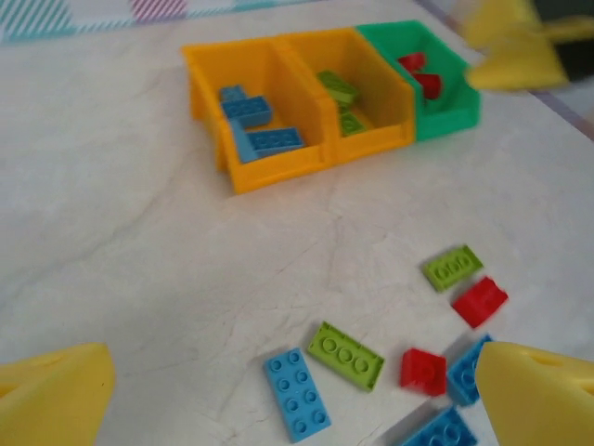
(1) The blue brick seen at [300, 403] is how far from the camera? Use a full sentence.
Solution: The blue brick seen at [300, 403] sits 28 cm from the camera.
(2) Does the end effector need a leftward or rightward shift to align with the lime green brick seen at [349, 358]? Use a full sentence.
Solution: To line up with the lime green brick seen at [349, 358], the gripper must shift right.
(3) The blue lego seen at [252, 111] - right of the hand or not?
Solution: No.
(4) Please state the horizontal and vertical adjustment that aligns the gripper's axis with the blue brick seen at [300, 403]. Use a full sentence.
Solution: Lining up the fingers on the blue brick seen at [300, 403] means moving them 1 cm to the right and 18 cm down.
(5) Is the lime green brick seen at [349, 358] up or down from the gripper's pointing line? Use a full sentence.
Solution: In the gripper's own frame, pointing straight at the lime green brick seen at [349, 358] requires the gripper to move down.
